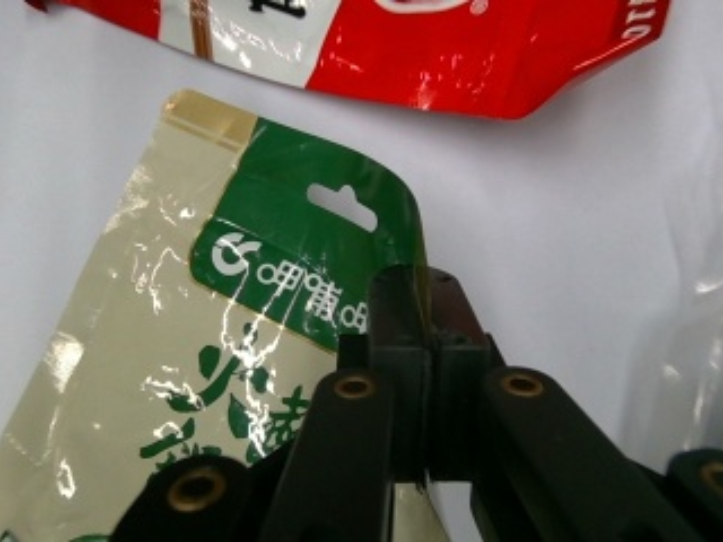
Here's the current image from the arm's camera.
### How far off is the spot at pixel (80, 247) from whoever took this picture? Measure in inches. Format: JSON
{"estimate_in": 6.3}

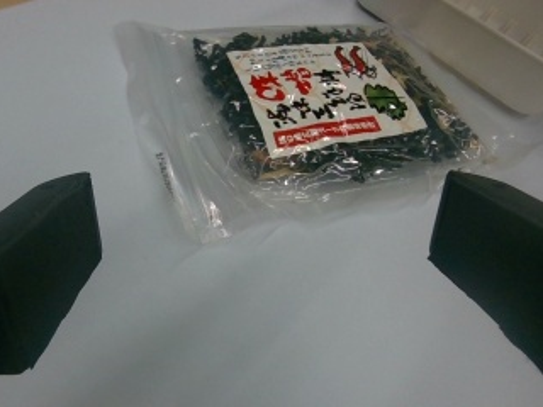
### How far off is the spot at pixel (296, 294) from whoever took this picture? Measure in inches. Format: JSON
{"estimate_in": 8.3}

